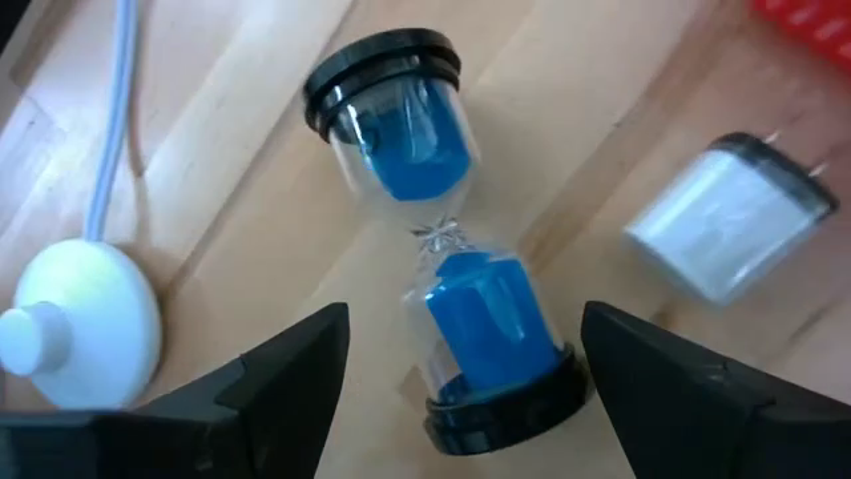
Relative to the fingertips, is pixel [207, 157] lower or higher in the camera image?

Higher.

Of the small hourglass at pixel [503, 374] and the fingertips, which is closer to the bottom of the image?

The small hourglass at pixel [503, 374].

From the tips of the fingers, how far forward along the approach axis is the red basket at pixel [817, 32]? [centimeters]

2.4

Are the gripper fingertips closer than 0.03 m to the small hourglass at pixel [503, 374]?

Yes.

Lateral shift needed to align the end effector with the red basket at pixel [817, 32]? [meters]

0.088 right

